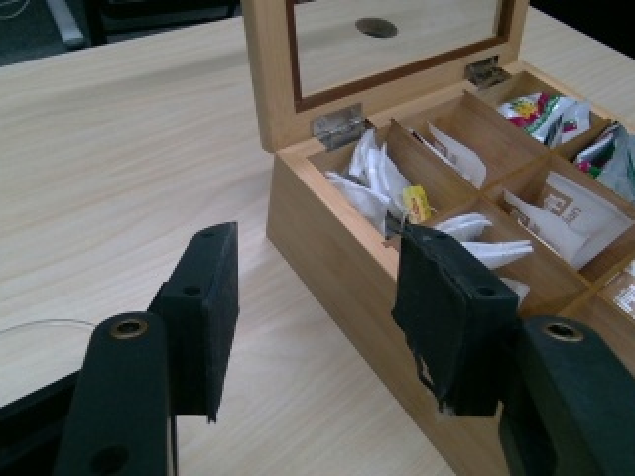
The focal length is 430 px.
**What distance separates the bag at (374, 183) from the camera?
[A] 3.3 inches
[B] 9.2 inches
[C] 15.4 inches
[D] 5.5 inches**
B

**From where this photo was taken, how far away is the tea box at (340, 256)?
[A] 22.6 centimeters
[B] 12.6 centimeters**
A

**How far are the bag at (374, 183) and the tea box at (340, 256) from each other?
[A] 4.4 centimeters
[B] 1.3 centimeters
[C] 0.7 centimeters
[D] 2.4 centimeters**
A

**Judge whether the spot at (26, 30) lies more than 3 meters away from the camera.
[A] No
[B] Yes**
A

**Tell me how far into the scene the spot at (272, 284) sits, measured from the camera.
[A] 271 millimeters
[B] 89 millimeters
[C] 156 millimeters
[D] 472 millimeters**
A

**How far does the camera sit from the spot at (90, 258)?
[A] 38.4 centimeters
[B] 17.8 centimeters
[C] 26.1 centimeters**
C

